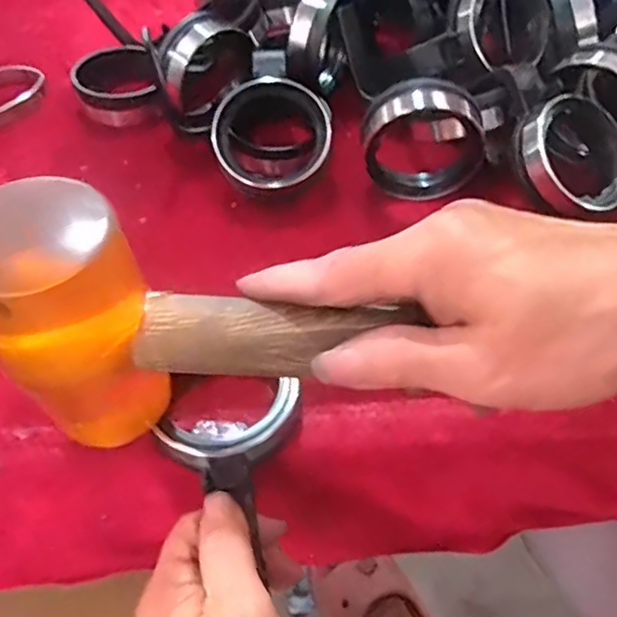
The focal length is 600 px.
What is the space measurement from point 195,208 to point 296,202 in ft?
0.210

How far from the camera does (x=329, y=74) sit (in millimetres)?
452

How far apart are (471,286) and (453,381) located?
3.0cm

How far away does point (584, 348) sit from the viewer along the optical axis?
166mm

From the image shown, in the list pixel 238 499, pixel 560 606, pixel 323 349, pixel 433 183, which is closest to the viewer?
pixel 323 349

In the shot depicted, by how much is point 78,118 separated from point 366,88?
210 mm

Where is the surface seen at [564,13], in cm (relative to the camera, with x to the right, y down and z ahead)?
(17.6, -20.2, 40.9)

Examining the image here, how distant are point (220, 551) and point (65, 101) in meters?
0.369

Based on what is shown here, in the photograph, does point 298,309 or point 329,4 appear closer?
point 298,309

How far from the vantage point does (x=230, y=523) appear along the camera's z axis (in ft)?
0.772

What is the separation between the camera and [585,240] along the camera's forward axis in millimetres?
179

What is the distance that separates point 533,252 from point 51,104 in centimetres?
40.5

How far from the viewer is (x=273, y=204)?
1.239ft

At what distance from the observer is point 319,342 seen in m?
0.206

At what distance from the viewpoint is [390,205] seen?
0.365 metres

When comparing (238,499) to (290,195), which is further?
(290,195)

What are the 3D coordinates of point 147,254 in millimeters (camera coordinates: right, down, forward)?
(-94, -32, 349)

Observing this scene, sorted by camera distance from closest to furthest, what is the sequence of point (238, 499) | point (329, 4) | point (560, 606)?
point (238, 499)
point (329, 4)
point (560, 606)

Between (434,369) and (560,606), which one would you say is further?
(560,606)

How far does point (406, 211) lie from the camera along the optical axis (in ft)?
1.198

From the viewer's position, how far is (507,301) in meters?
0.169

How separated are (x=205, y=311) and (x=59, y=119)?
1.003ft

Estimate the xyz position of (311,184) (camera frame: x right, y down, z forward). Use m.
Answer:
(0.002, -0.079, 0.380)
